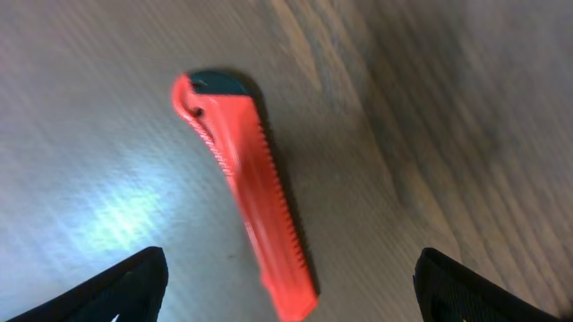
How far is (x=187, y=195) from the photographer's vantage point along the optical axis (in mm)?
159

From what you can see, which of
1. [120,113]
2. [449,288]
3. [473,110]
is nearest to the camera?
[449,288]

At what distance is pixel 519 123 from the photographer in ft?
0.591

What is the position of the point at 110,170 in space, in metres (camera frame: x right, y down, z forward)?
(-0.095, 0.005, 0.154)

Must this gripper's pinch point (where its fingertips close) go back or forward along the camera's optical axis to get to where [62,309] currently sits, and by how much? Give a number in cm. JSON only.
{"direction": "back", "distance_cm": 3.8}

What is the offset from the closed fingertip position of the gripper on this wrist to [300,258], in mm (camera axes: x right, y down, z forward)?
(7, 20, 66)

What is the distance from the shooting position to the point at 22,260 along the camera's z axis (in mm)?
152

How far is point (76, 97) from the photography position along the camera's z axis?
150 millimetres

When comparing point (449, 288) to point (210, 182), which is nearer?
point (449, 288)

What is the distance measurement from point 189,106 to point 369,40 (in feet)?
0.348

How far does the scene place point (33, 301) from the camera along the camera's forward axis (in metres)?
0.154

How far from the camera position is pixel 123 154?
0.154 metres

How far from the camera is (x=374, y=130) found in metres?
0.169

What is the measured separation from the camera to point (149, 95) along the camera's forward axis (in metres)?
0.154

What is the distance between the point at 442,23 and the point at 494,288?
0.157 m

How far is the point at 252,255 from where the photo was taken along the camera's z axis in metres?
0.166

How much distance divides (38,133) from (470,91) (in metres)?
0.243

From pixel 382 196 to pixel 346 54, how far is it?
0.085m

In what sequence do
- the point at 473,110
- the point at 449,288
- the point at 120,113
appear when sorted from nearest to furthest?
the point at 449,288 → the point at 120,113 → the point at 473,110

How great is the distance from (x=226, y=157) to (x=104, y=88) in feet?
0.246

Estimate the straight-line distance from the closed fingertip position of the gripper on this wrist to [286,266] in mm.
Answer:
67

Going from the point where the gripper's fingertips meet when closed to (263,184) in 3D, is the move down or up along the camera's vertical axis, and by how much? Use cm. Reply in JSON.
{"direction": "up", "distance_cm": 2.2}

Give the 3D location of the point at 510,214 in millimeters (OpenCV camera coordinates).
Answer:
(142, 34, 184)

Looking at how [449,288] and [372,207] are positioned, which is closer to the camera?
[449,288]

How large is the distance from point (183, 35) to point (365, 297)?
18.3 cm

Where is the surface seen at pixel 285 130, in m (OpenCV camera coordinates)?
(-0.002, -0.018, 0.163)
